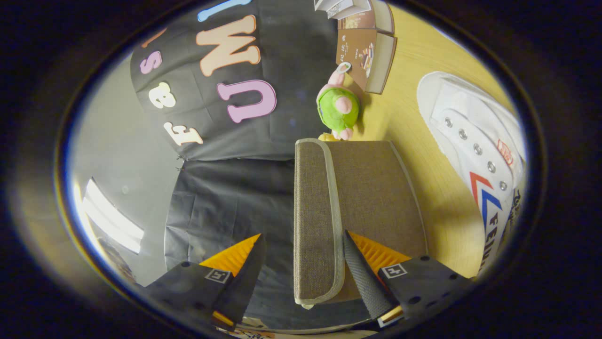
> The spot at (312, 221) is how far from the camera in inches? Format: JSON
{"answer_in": 5.8}
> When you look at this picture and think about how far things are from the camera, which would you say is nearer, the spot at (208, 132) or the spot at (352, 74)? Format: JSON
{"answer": "spot at (352, 74)"}
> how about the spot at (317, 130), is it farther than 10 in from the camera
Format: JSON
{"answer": true}
